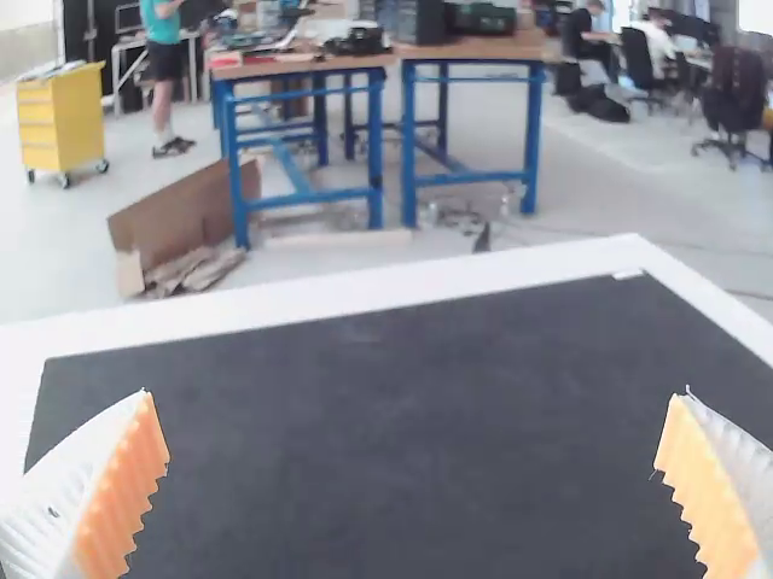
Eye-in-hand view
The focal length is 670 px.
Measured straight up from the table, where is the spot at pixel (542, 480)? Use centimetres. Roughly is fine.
0
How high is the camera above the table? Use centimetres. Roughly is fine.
45
